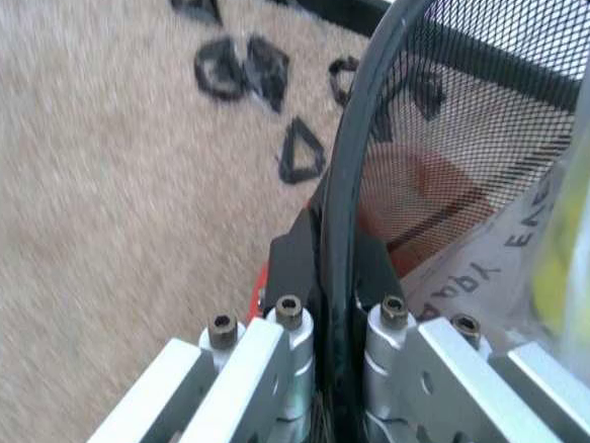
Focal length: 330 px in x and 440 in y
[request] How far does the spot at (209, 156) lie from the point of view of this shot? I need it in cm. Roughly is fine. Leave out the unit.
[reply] 38
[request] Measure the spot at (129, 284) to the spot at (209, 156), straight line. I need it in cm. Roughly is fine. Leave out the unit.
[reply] 14
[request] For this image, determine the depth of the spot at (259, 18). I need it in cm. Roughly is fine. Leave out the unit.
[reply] 43
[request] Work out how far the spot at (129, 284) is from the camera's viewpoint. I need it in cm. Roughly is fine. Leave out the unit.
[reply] 33
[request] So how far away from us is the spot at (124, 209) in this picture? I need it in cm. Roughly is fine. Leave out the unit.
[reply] 34
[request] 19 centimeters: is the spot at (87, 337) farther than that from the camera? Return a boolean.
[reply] True
